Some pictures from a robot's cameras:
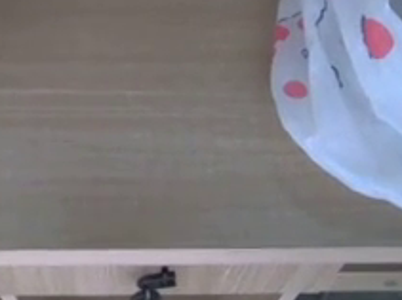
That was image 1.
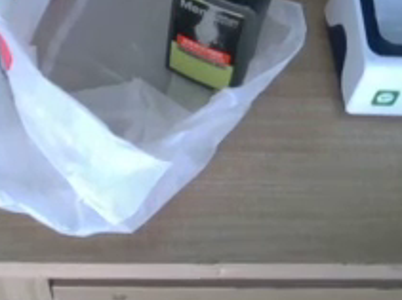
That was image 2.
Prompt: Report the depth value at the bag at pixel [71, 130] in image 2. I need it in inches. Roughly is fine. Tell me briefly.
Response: Its depth is about 14 in.

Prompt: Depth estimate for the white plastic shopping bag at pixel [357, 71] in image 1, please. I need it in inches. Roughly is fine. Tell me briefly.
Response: 17 in from the camera.

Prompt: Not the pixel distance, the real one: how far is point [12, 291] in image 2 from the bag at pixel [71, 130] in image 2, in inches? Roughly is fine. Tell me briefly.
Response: roughly 8 in

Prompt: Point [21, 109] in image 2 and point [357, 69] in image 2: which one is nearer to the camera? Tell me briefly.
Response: The closer one is point [21, 109] in image 2.

